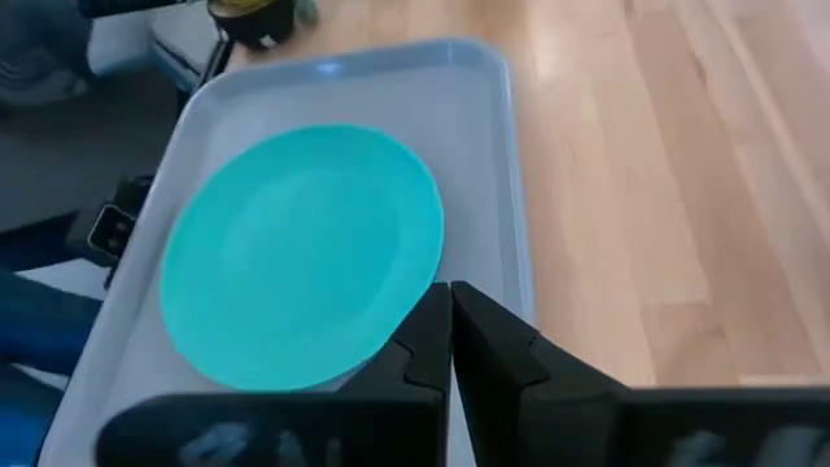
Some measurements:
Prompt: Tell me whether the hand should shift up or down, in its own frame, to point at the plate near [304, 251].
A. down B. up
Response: A.

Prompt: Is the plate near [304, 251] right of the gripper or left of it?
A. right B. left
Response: B.

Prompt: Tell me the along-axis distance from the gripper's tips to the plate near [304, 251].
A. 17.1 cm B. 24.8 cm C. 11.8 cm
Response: B.

